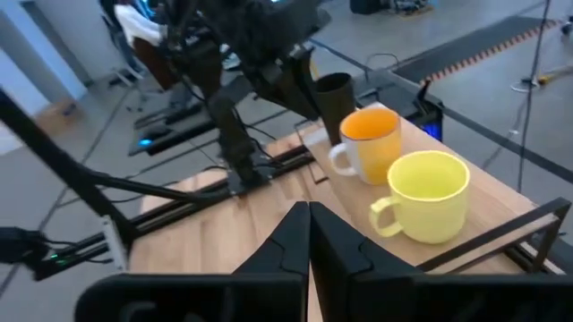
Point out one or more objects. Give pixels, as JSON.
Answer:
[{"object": "mug", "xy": [428, 194]}]

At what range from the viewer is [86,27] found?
4.652 m

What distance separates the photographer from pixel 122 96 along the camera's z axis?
183.37 inches

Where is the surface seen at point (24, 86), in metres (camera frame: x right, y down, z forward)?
(-3.796, -1.126, 4.223)

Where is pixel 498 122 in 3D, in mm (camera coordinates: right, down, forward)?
(1458, -278, 1955)

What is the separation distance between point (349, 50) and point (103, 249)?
353.5cm

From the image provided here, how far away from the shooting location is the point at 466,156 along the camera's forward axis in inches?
70.70

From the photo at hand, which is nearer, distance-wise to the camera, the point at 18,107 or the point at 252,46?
the point at 252,46

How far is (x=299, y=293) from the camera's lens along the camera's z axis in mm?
36

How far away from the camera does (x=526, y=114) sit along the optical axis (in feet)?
6.313

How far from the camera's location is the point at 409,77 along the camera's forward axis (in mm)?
2709

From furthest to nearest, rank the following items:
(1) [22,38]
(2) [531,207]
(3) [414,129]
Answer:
(1) [22,38]
(3) [414,129]
(2) [531,207]

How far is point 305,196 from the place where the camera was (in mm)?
721

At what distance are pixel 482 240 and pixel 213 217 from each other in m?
0.596

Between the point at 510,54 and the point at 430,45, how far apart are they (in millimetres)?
747

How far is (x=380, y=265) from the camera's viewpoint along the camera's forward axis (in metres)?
0.062

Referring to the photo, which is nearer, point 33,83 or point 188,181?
point 188,181

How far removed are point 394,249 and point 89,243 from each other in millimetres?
820
